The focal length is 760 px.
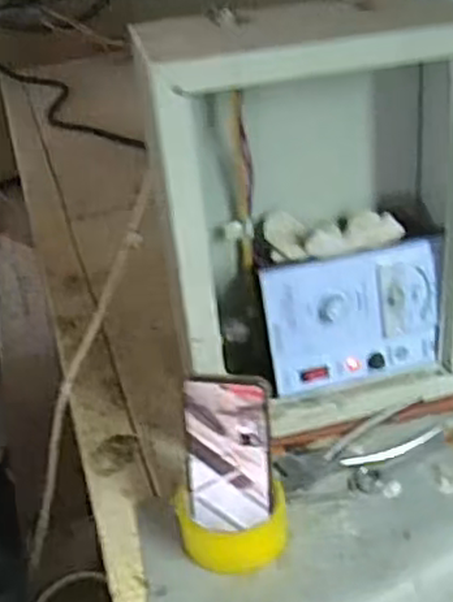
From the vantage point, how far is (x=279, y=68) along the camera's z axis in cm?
60.4

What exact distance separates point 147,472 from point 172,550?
0.103 m

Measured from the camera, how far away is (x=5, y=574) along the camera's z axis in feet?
4.446

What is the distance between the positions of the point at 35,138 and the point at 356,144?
101.3 centimetres

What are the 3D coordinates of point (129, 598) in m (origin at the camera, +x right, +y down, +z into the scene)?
(-0.081, 0.252, 0.672)

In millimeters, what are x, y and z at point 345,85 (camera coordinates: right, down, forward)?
(129, -234, 793)

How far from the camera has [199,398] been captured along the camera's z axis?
25.72 inches

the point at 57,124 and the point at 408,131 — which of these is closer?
the point at 408,131

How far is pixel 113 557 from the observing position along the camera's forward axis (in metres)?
0.712

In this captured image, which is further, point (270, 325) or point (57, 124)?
point (57, 124)

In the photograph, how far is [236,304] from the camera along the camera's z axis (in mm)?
856

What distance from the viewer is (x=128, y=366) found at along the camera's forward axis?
3.176 ft

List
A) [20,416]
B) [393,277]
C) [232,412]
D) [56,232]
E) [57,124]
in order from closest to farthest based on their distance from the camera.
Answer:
[232,412] → [393,277] → [56,232] → [20,416] → [57,124]

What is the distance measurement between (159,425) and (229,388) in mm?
219

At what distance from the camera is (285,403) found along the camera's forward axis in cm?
79.3

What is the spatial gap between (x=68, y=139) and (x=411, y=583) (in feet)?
4.189

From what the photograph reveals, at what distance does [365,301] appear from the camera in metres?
0.773

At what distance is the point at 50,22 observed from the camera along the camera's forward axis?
2.028 metres

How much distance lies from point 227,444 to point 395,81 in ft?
1.381

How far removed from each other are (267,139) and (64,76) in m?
1.285

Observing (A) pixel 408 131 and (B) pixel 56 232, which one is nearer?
(A) pixel 408 131

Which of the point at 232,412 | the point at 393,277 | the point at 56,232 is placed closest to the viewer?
the point at 232,412

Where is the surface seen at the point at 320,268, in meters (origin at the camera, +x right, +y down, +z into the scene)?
(0.095, -0.033, 0.754)
